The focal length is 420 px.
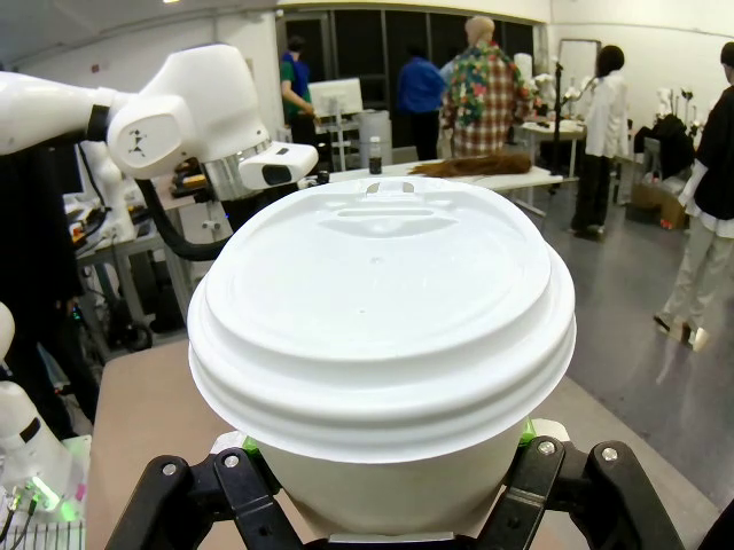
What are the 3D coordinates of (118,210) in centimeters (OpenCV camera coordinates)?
(-120.3, -35.4, 175.3)

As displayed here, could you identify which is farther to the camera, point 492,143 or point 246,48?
point 246,48

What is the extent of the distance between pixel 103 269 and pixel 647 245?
4.311 m

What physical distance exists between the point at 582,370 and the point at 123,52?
6428mm

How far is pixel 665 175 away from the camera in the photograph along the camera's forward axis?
3.539 metres

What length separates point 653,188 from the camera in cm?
369.8

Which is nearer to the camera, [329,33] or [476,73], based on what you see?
[476,73]

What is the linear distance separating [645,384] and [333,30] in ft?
20.001

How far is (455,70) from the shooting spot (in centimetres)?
216.6

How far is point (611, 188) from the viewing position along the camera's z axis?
4.316 meters

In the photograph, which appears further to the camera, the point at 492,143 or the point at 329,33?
the point at 329,33

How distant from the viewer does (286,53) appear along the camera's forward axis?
370.2 cm

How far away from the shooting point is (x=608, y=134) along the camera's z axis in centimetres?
289.0

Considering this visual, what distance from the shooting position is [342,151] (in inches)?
190.63

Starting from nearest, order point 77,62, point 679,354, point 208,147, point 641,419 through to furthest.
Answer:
point 208,147 < point 641,419 < point 679,354 < point 77,62

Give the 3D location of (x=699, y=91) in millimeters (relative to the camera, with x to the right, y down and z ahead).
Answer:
(3979, -2313, 3460)

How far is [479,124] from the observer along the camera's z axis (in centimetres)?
224.7

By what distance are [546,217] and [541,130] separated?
85.4cm

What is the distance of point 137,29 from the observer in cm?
445.3

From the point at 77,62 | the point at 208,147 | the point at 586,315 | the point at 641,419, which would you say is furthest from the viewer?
the point at 77,62

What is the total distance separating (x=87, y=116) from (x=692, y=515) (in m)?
1.987

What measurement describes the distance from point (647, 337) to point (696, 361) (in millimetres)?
363

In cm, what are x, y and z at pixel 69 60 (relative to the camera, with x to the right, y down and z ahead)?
(-427.1, -319.9, 423.6)
